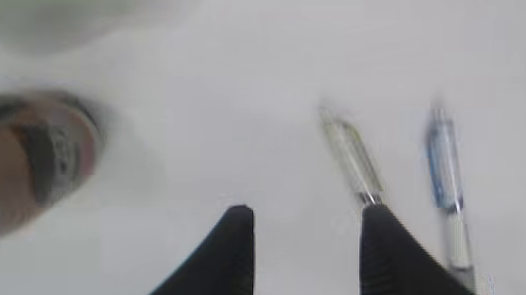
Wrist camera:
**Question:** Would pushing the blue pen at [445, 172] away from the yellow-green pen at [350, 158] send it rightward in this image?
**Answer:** yes

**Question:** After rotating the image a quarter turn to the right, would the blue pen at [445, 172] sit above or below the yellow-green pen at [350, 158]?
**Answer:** below

